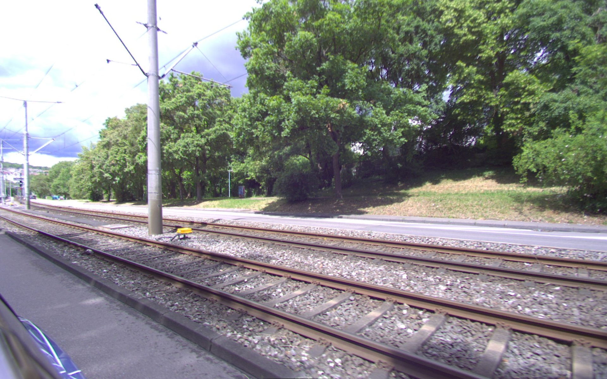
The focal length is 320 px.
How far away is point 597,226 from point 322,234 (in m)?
9.82

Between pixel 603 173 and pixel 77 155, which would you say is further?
pixel 77 155

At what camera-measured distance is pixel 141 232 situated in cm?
1214

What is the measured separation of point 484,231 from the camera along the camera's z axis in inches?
427

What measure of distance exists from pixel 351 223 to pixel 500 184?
500 inches

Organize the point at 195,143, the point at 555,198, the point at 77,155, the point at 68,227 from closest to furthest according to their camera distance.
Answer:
the point at 555,198 → the point at 68,227 → the point at 195,143 → the point at 77,155

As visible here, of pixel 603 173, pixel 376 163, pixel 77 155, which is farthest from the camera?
pixel 77 155

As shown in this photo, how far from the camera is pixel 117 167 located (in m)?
37.2

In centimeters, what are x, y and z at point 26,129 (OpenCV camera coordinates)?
(-2717, -573, 3142)

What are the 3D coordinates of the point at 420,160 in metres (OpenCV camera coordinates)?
(10.14, -2.27, 26.31)

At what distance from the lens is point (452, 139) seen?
26.0 m

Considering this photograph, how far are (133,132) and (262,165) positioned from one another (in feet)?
44.8

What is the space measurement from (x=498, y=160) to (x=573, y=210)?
15.2 m

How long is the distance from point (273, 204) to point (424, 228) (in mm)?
14214

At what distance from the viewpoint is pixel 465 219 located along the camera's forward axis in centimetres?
1421

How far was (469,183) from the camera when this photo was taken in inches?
879

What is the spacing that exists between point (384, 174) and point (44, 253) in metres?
24.9

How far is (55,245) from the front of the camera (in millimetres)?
10073

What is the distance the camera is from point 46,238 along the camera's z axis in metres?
11.5

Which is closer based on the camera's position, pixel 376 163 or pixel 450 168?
pixel 450 168

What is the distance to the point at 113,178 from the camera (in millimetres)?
41593

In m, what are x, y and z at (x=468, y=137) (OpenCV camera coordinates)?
(14.14, -4.15, 26.34)

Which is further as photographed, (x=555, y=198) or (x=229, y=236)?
(x=555, y=198)
